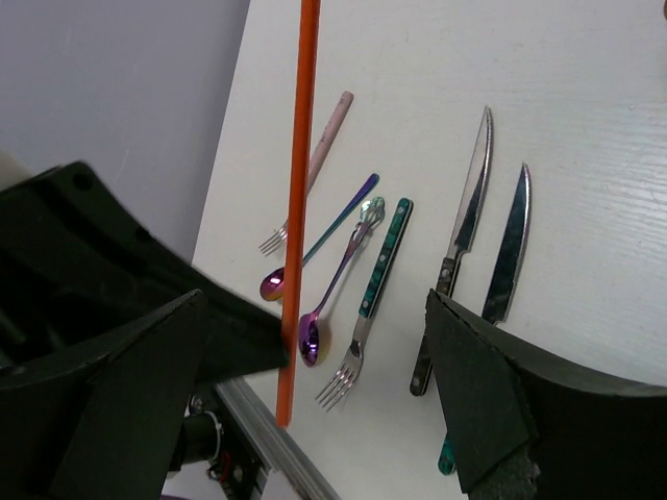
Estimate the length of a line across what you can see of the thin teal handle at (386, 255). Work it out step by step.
True size ≈ 11.5 cm
Edge pixels: (364, 317), (407, 199)
Size in pixels = √((407 - 364)² + (317 - 199)²) = 126 px
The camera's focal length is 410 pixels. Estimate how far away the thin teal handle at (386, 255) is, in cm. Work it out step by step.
Distance = focal length · true size / size in pixels = 410 · 11.5 / 126 = 37.4 cm
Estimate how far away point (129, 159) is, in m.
0.677
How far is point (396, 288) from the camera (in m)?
0.368
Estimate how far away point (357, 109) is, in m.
0.434
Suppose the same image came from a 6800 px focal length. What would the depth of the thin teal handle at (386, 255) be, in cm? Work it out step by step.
Distance = focal length · true size / size in pixels = 6800 · 11.5 / 126 = 620.6 cm
